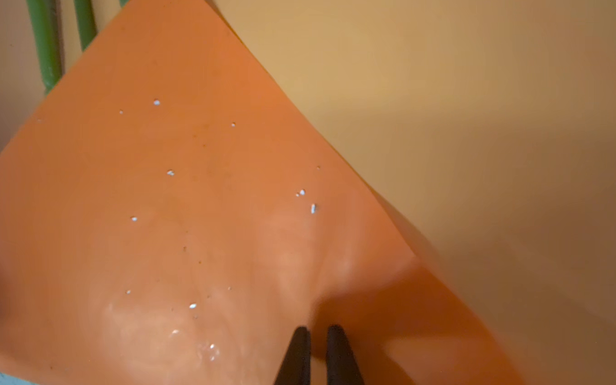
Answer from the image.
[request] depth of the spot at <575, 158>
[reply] About 6.5 cm from the camera.
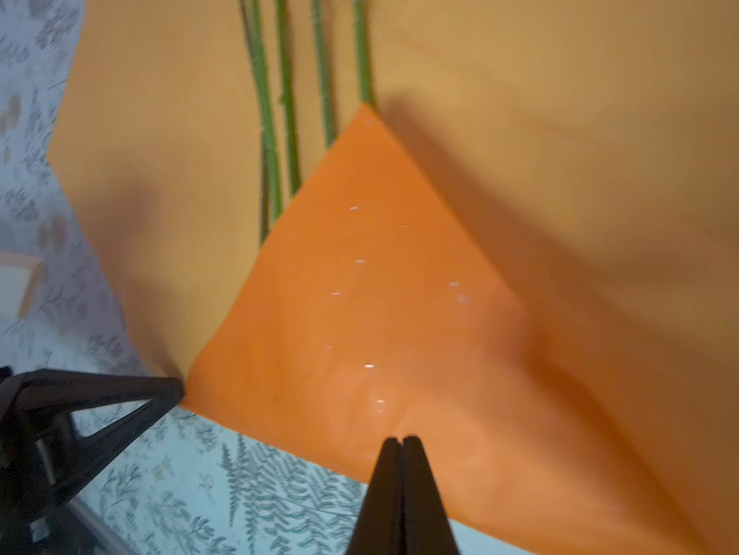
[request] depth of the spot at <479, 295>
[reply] About 14.5 cm from the camera.
